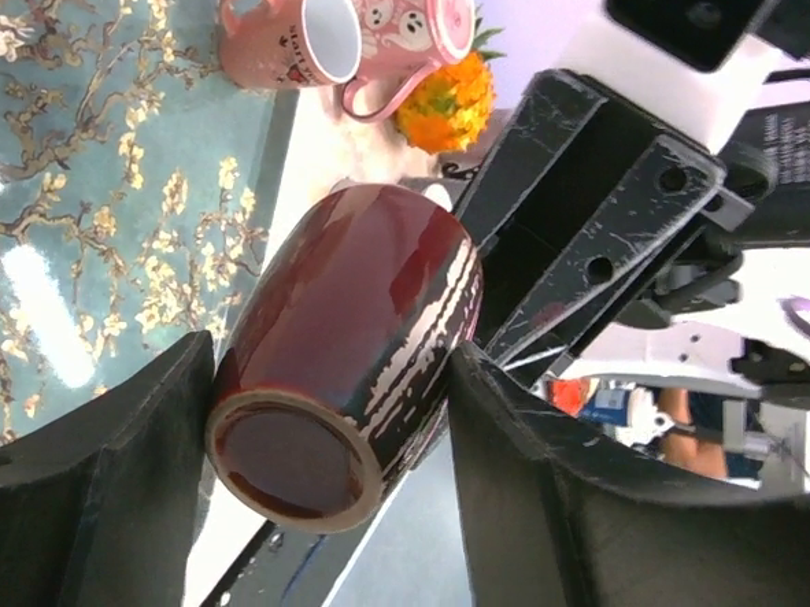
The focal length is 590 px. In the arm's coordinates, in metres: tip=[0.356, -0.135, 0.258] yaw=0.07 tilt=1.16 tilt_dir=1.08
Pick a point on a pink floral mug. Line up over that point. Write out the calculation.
Pink floral mug: pixel (414, 3)
Spot straight below the gripper: (324, 355)
Gap right in the image ≈ 0.297 m
Gap up in the image ≈ 0.250 m
Image right, in the arm's axes = (cos(yaw), sin(yaw)) = (cos(0.07), sin(0.07)) = (0.998, 0.070)
Image up, in the arm's axes = (-sin(yaw), cos(yaw)) = (-0.070, 0.998)
Move = gap right · image right + gap up · image up = 0.297 · (0.998, 0.070) + 0.250 · (-0.070, 0.998) = (0.279, 0.270) m
Target = tip + move = (0.356, -0.135) + (0.279, 0.270) = (0.635, 0.135) m
Distance to move = √(0.279² + 0.270²) = 0.388 m
Lined up already (within 0.02 m)? 0.388 ≥ 0.02, so no
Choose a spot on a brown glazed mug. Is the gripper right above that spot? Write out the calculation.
Brown glazed mug: pixel (357, 318)
Spot straight below the gripper: (324, 355)
Gap right in the image ≈ -0.009 m, ignoring height (the point only appears right of the landing spot because of the viewpoint)
Gap up in the image ≈ 0.010 m
Image right, in the arm's axes = (cos(yaw), sin(yaw)) = (cos(0.07), sin(0.07)) = (0.998, 0.070)
Image up, in the arm's axes = (-sin(yaw), cos(yaw)) = (-0.070, 0.998)
Move = gap right · image right + gap up · image up = -0.009 · (0.998, 0.070) + 0.010 · (-0.070, 0.998) = (-0.010, 0.009) m
Target = tip + move = (0.356, -0.135) + (-0.010, 0.009) = (0.346, -0.126) m
Distance to move = √((-0.010)² + 0.009²) = 0.013 m
Lined up (within 0.02 m)? 0.013 < 0.02, so yes
